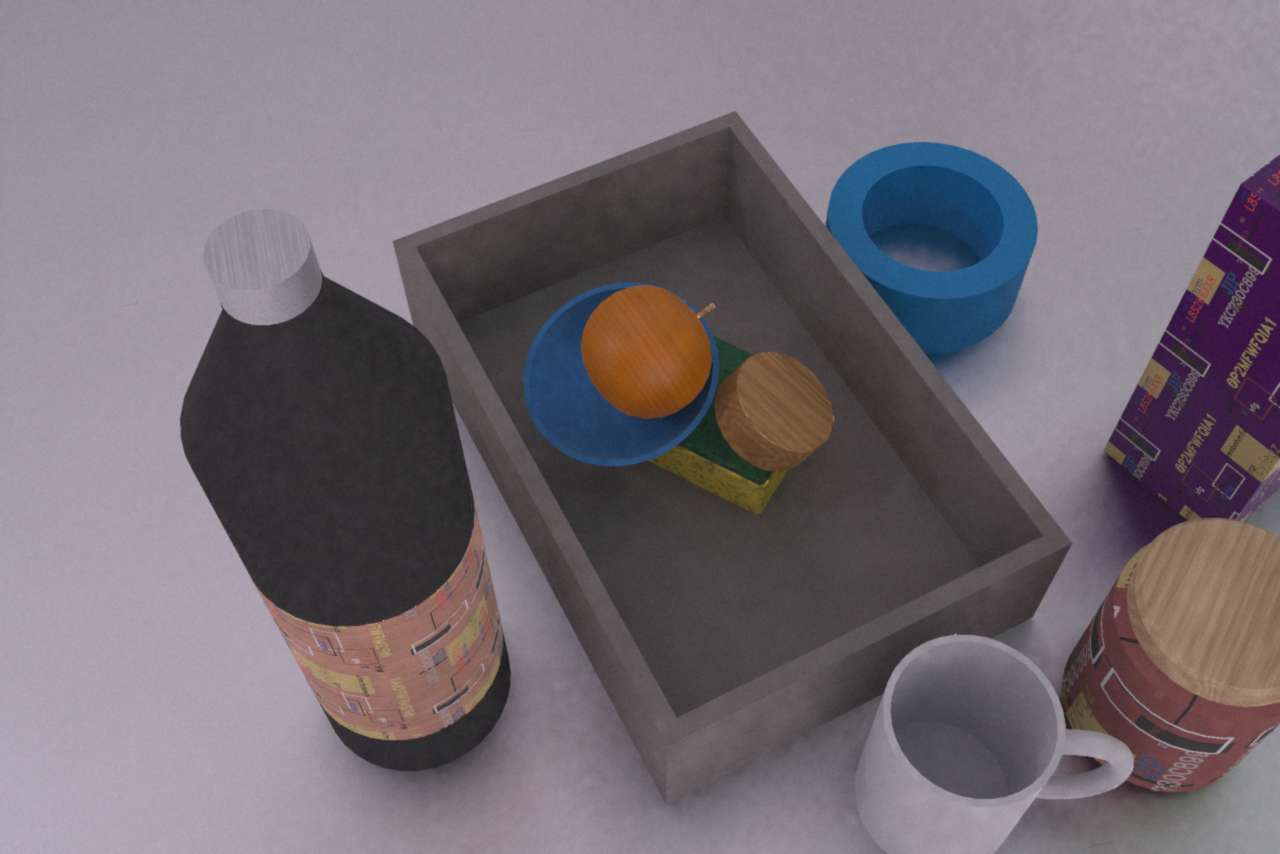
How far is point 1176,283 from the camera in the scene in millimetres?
772

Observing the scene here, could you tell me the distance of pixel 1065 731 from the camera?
54.6 centimetres

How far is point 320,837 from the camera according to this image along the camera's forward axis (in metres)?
0.606

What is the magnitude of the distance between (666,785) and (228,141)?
491 mm

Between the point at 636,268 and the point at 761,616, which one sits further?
the point at 636,268

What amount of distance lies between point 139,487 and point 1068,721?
473 millimetres

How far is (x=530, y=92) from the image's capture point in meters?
0.861

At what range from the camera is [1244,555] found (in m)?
0.553

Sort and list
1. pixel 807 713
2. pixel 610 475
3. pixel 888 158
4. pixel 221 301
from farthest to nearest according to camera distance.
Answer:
pixel 888 158 > pixel 610 475 > pixel 807 713 > pixel 221 301

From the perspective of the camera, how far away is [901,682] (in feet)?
1.855

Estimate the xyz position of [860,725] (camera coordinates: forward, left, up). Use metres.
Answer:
(0.632, -0.102, -0.138)

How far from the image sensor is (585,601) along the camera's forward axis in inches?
23.33

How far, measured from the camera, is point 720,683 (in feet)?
2.102

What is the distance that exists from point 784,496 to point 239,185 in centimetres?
38.2

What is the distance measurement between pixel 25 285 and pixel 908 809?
0.563 meters

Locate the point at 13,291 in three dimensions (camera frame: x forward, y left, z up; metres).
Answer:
(0.777, 0.356, 0.077)

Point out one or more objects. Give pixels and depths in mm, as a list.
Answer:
- mug (970,749): 621 mm
- bottle (347,497): 426 mm

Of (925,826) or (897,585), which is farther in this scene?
(897,585)
